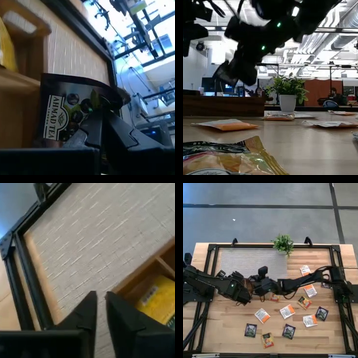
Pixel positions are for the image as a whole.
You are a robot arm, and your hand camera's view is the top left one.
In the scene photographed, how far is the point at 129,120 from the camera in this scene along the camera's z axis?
297.0 centimetres

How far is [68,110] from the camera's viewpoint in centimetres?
11.7

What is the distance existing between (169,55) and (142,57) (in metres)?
0.80

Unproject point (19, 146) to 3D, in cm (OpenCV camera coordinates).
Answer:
(-8.1, 7.1, 18.8)

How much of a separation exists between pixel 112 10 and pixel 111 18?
17.6cm

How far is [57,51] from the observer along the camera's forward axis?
1.062ft

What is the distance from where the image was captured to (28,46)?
233mm

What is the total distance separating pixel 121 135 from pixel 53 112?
2.55 inches

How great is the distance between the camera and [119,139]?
0.07m

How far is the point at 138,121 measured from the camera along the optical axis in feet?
10.97

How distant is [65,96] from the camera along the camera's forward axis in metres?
0.12

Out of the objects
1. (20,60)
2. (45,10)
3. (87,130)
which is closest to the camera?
(87,130)

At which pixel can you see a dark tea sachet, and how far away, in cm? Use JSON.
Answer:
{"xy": [69, 114], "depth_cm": 11.6}

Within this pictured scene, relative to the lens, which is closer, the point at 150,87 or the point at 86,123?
the point at 86,123

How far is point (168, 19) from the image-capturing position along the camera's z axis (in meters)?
3.94

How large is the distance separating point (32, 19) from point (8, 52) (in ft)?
0.18

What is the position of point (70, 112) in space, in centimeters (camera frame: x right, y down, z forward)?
(-1.3, 1.8, 11.6)

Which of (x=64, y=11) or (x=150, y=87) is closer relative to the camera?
(x=64, y=11)
